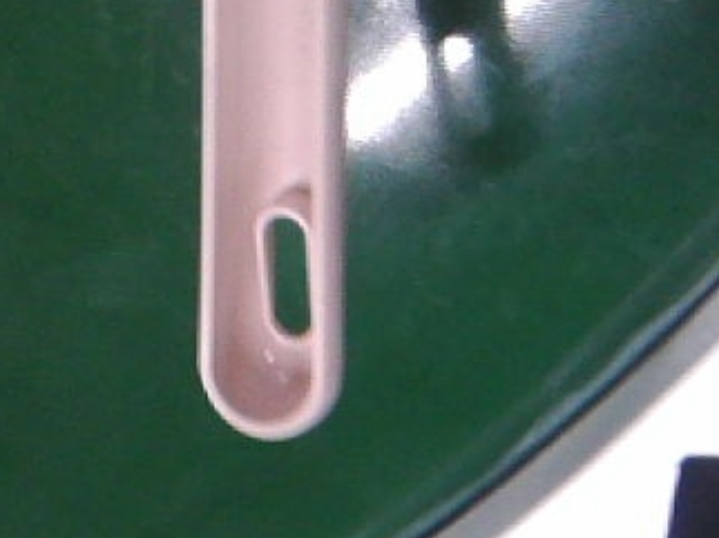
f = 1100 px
How far does pixel (650, 380) lie from the point of view of this shot? (Unit: inches) Round it.
11 inches
quick q: pixel (313, 456) farther from cam than pixel (438, 197)? Answer yes or no.
yes
how far is pixel (313, 456) from pixel (324, 181) in real life
(Unit: inches) Round it.
6 inches
What's the range from the camera to pixel (447, 264)? (Unit: inches) Round it.
13 inches
How far away does pixel (119, 338) sit from the point where this was shot? (Unit: inches) Round it.
15 inches
Along the viewing direction, how far away is pixel (320, 251)? (Unit: inches) Round it.
9 inches
Give me the depth of pixel (324, 181). (Unit: inches) Round it.
9 inches
Give an estimate of the distance between pixel (320, 251) and pixel (650, 380). (Unit: inches) Round it.
4 inches
